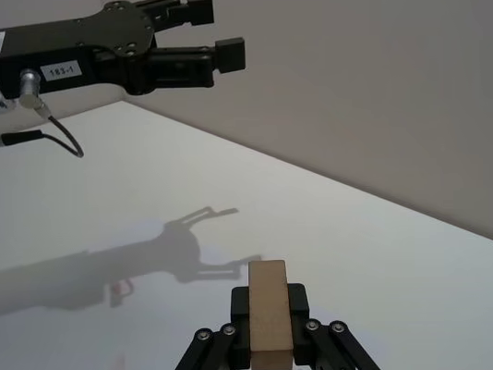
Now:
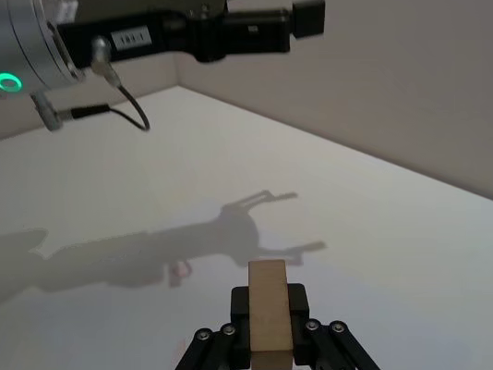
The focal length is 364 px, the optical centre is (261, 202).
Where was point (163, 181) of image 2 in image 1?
[105, 200]
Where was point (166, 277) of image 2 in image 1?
[107, 297]
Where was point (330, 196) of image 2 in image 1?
[269, 211]
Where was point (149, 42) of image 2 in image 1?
[79, 74]
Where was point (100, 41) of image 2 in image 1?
[28, 74]
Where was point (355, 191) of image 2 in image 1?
[293, 205]
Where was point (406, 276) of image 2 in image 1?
[337, 283]
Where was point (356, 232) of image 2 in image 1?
[293, 244]
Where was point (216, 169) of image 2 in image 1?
[159, 187]
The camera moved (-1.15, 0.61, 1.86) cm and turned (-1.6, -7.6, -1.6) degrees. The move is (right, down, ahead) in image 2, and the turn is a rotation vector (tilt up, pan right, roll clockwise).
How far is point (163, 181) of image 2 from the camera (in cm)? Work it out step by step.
Same point in image 1: (105, 200)
Lens distortion: small
With the camera's turn undone = (105, 200) rotated by (1.6, 7.6, 1.6) degrees = (160, 187)
Disparity in y = 187 − 181 = 6 px, too small to triangulate
Depth by eye ≈ 45.1 cm
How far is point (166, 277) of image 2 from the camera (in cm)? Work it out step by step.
Same point in image 1: (107, 297)
Lens distortion: small
With the camera's turn undone = (107, 297) rotated by (1.6, 7.6, 1.6) degrees = (160, 279)
Disparity in x = 160 − 166 = -6 px, too small to triangulate
Depth by eye ≈ 32.3 cm
